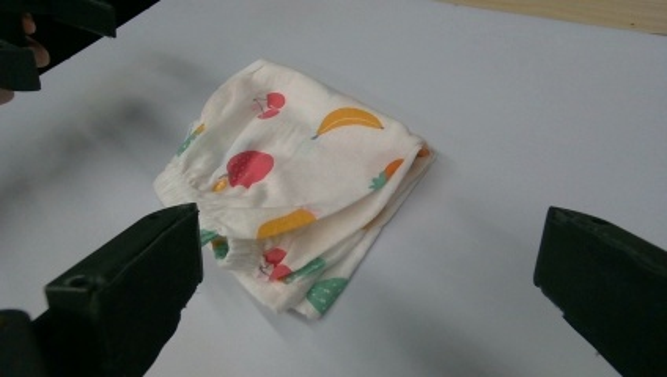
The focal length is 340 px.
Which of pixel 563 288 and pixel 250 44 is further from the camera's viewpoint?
pixel 250 44

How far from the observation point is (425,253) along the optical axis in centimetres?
17.1

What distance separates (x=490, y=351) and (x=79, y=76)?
492mm

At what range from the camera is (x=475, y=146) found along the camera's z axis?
201mm

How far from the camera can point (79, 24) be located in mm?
250

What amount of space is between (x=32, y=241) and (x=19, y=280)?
0.032m

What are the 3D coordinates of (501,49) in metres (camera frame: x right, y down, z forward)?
(0.123, -0.102, 0.247)

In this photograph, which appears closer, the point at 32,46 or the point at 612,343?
the point at 612,343

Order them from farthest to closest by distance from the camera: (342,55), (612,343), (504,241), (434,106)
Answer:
(342,55)
(434,106)
(504,241)
(612,343)

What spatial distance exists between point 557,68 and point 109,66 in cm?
45.0

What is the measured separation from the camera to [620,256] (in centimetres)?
6.4

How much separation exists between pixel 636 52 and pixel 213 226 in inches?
10.86

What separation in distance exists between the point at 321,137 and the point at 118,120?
223 mm

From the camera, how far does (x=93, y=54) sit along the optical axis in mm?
430

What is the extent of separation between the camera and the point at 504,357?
0.138 metres

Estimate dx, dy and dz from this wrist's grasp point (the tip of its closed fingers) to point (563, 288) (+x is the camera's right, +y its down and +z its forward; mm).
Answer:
(41, 13, -39)

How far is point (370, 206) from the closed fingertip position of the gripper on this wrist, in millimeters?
70

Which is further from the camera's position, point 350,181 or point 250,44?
point 250,44

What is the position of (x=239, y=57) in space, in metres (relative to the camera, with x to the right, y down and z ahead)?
(-0.091, -0.130, 0.334)

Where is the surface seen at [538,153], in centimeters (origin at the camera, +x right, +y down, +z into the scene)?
(11.5, -2.0, 18.9)

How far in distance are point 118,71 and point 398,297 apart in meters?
0.398

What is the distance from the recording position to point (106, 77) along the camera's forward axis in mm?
382

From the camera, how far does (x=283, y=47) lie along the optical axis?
32.4 centimetres

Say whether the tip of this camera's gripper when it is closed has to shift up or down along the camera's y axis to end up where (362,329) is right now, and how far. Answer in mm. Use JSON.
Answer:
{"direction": "down", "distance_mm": 56}

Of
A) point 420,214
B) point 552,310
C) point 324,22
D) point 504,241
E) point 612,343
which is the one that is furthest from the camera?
point 324,22

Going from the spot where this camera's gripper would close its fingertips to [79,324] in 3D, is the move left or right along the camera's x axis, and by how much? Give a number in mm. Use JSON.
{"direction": "left", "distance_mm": 50}

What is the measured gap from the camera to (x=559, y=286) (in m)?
0.074
